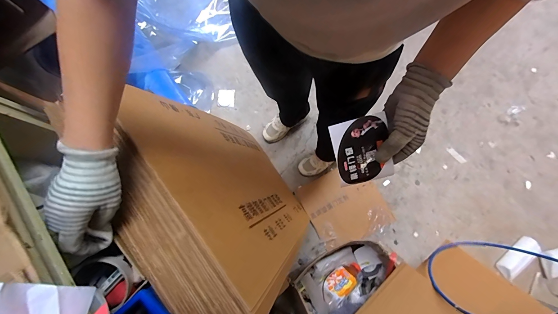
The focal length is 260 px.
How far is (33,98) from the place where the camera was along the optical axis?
1.741ft

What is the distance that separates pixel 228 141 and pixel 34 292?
2.166 feet

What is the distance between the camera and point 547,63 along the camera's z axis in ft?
4.420

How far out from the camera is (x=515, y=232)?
3.825 feet

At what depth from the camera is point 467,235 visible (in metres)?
1.183

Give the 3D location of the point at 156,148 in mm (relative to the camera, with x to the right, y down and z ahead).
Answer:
(-215, -15, 462)

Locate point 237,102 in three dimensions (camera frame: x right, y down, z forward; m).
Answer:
(-0.216, -0.284, 1.363)

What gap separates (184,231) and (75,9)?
291 millimetres

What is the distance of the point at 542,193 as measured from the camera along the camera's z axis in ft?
4.129

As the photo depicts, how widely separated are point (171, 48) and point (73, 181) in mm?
1194

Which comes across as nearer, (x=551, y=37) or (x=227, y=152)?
(x=227, y=152)

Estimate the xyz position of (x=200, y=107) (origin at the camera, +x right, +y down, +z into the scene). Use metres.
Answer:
(-0.401, -0.256, 1.349)

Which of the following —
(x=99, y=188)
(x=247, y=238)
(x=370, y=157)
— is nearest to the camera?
(x=99, y=188)

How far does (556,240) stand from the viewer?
115.5 centimetres

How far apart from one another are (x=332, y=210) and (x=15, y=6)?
1157 mm

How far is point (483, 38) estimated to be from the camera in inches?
13.26

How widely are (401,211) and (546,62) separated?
109.4 centimetres

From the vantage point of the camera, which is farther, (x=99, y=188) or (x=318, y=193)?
(x=318, y=193)

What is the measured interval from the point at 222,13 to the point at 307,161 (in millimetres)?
905

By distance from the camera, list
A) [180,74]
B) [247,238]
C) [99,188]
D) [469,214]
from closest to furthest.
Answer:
[99,188] → [247,238] → [469,214] → [180,74]

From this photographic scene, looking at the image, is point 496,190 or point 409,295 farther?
point 496,190

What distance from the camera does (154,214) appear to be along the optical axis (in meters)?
0.388

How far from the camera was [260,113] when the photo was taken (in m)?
1.353
